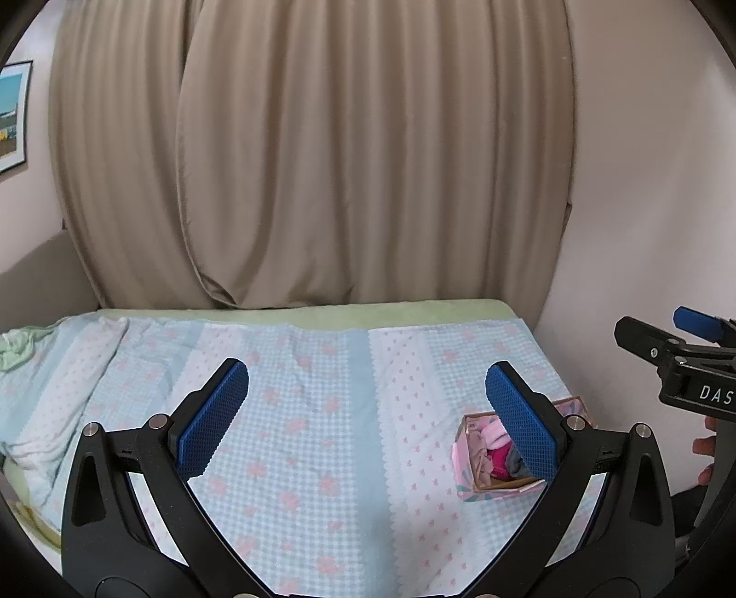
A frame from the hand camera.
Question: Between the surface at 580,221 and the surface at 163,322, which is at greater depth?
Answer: the surface at 163,322

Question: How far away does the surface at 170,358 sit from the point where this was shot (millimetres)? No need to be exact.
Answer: 729 mm

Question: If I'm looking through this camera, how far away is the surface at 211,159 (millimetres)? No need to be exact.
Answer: 635 mm

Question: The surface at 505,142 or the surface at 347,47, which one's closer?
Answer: the surface at 347,47

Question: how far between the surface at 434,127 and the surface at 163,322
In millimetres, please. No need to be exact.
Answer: 1156 mm

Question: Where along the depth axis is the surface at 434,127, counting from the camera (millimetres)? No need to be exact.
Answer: 713 mm

